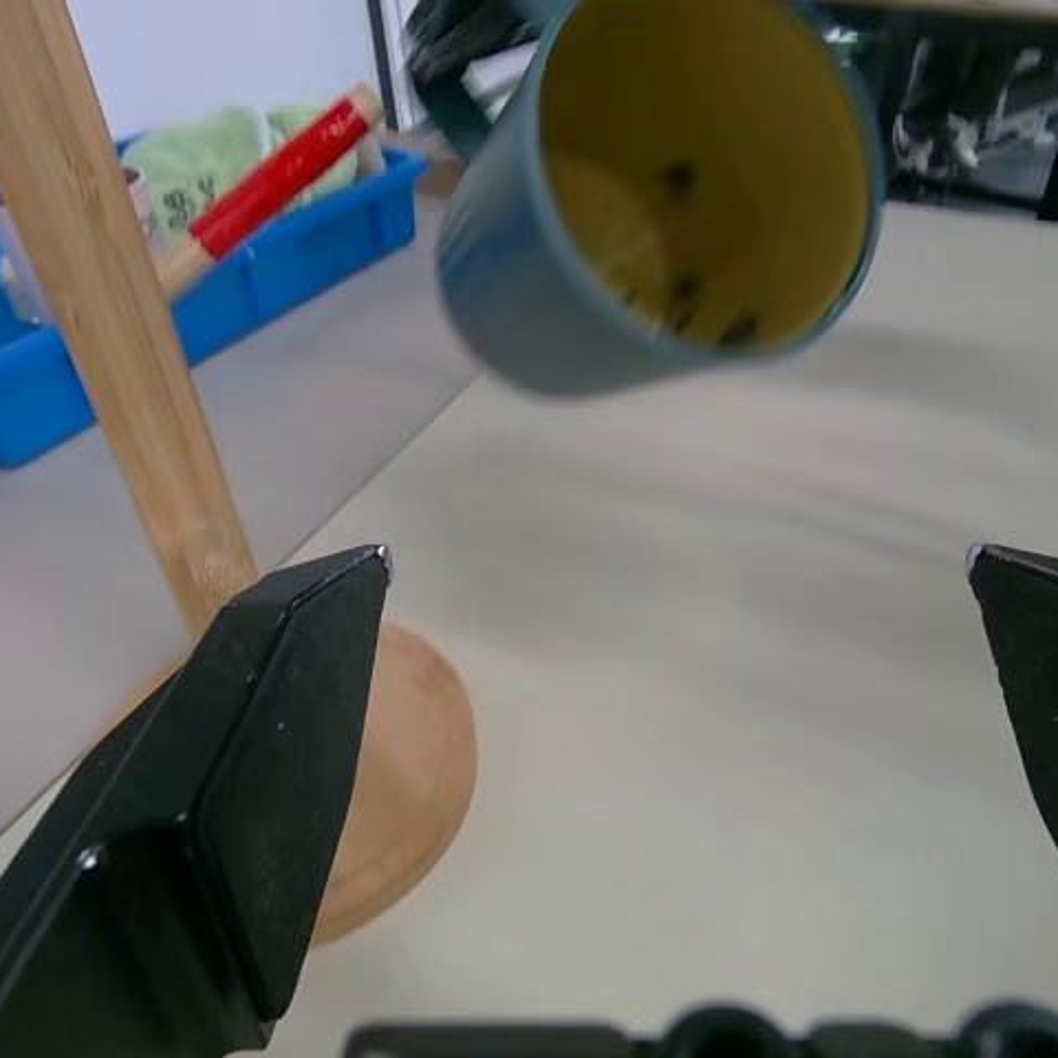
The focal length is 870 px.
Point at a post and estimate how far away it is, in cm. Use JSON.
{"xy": [16, 60], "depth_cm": 14.7}
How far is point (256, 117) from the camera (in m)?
0.608
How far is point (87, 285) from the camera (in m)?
0.169
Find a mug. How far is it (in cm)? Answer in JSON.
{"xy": [662, 214], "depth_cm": 20.2}
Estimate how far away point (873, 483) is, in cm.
40.5
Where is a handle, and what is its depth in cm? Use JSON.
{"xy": [294, 166], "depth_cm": 18.4}
